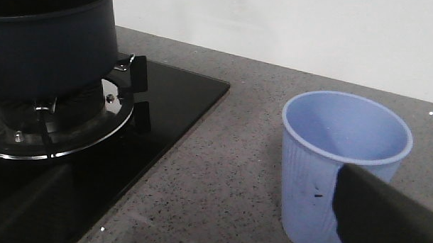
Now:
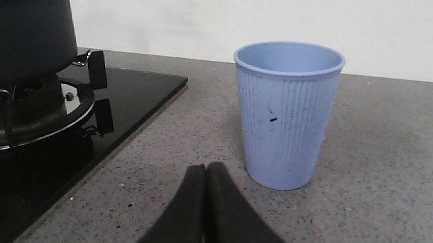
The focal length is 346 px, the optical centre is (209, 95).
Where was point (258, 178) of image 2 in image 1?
[292, 237]
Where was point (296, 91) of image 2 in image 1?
hidden
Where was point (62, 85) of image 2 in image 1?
[104, 82]
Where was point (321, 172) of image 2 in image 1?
hidden
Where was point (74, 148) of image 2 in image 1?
[109, 166]
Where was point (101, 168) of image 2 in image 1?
[133, 194]
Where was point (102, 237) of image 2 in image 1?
out of view
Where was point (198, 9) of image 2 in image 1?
[249, 6]
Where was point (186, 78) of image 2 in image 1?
[228, 85]
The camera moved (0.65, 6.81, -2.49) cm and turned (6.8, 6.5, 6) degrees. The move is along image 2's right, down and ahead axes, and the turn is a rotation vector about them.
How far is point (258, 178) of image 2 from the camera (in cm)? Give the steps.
Match in image 1: (292, 237)
Lens distortion: small
Without the rotation = (292, 237) rotated by (-6.8, -6.5, -6) degrees = (272, 276)
Parallax in y = 276 − 178 = 98 px
Pixels from centre = 276 − 95 = 181 px
Depth = (focal length × move down − pixels from centre × move ahead) ÷ parallax = (346 × 6.81 − 181 × (-2.49)) ÷ 98 = (2356.26 − (-450.69)) ÷ 98 = 2806.95 ÷ 98 = 28.6 cm
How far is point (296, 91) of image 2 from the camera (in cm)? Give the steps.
Match in image 1: hidden, so can't triangulate
Depth by eye ≈ 23.1 cm
